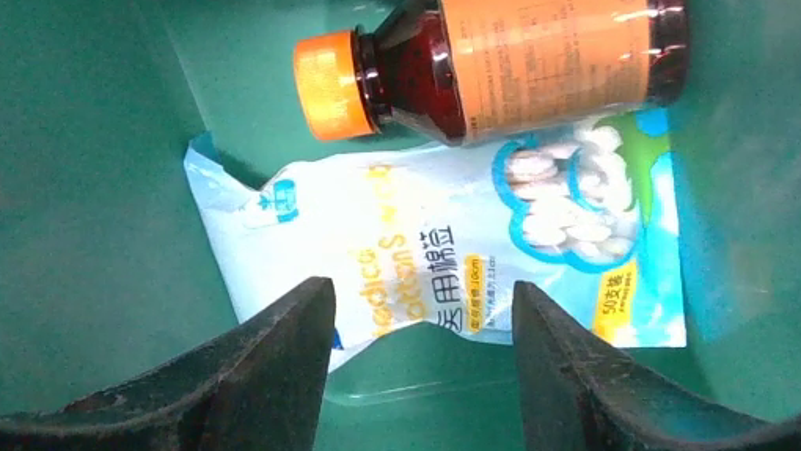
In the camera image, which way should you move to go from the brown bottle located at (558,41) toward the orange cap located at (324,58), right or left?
left

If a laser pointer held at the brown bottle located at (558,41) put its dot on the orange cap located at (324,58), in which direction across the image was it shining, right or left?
left

